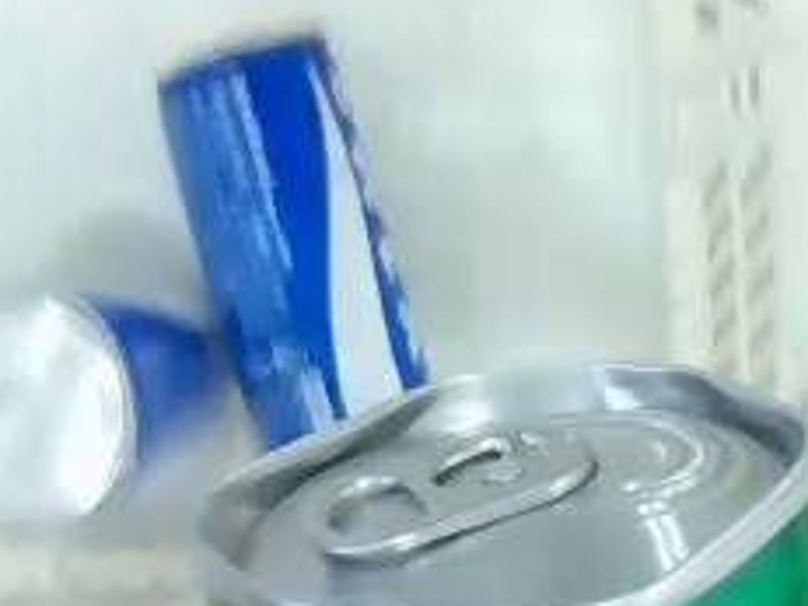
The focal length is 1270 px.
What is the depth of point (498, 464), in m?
0.110
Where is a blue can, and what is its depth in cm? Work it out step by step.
Position in the image: (47, 394)
Endpoints: (66, 295), (66, 527)
Apparent size = 527 - 295 = 232 px
True size ≈ 4.7 cm
Depth = focal length * true size / apparent size = 1270 * 4.7 / 232 = 25.7 cm
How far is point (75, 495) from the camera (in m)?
0.247
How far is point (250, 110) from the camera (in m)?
0.318
